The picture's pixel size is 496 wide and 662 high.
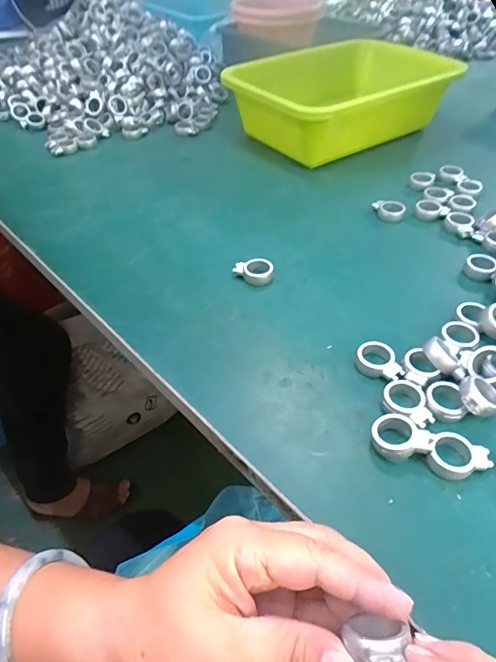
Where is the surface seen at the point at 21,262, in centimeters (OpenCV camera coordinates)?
(-41.6, -12.5, 82.9)

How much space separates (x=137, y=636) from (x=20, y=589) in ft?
0.254

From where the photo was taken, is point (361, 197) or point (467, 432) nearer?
point (467, 432)

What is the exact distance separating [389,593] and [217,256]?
30.2 cm

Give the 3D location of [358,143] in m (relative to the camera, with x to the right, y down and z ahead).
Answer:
(0.132, -0.223, 0.540)

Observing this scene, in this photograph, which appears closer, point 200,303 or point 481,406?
point 481,406

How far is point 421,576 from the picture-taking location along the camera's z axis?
21.9 cm

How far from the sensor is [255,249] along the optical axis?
41.9cm

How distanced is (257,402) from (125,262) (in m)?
0.196

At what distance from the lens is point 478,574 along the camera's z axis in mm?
219

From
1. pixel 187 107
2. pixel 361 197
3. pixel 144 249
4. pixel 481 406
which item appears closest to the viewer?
pixel 481 406

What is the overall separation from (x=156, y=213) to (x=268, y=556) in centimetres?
37.7

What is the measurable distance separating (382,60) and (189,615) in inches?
27.52

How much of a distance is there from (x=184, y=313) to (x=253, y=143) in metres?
0.330

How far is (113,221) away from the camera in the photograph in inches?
18.00

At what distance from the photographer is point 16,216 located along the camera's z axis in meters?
0.480

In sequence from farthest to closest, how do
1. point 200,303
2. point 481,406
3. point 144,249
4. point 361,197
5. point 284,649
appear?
point 361,197 > point 144,249 > point 200,303 > point 481,406 > point 284,649

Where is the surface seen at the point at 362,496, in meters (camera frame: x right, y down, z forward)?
(0.063, 0.091, 0.250)

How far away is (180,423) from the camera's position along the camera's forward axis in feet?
3.597

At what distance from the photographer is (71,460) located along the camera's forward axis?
95.2 centimetres

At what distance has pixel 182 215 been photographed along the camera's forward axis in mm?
472

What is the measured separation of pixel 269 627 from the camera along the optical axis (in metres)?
0.180

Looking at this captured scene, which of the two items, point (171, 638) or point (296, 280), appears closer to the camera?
point (171, 638)
